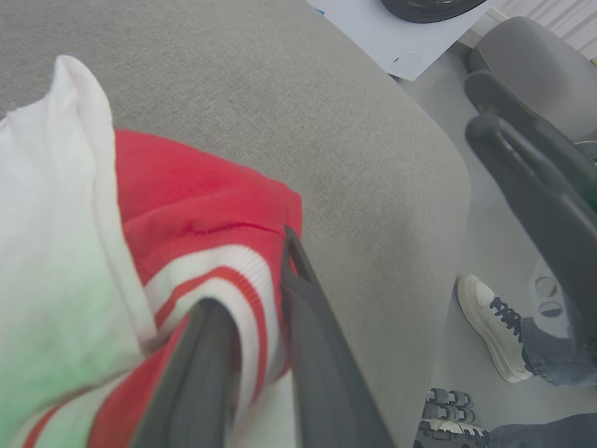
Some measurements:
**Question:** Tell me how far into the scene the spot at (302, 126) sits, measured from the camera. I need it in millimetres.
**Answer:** It's roughly 279 millimetres from the lens.

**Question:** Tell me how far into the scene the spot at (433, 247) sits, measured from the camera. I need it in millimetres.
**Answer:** It's roughly 310 millimetres from the lens.

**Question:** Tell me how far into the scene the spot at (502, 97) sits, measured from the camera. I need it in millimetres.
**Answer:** It's roughly 128 millimetres from the lens.

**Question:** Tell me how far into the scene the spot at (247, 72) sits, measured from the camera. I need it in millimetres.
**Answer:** It's roughly 275 millimetres from the lens.

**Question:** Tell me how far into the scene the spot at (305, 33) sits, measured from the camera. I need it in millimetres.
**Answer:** It's roughly 367 millimetres from the lens.

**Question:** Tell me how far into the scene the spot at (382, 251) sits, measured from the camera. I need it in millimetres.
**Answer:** It's roughly 265 millimetres from the lens.

